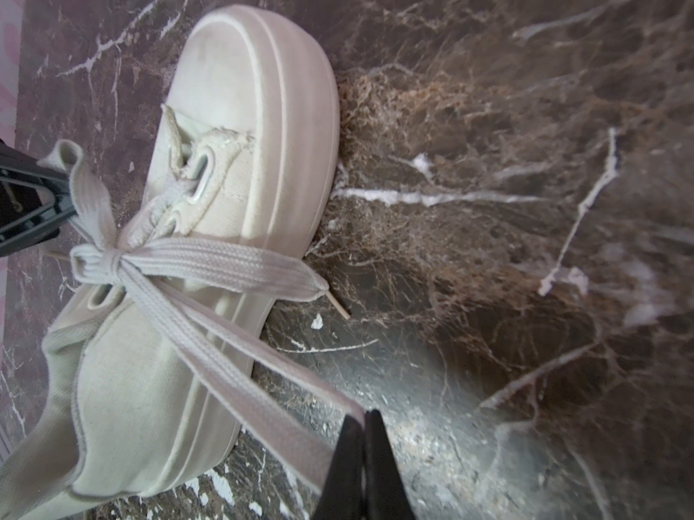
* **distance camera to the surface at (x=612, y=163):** 0.090 m
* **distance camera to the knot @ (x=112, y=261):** 0.130 m
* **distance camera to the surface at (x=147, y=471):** 0.136 m
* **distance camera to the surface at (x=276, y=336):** 0.171 m
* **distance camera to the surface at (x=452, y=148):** 0.118 m
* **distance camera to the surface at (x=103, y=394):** 0.124 m
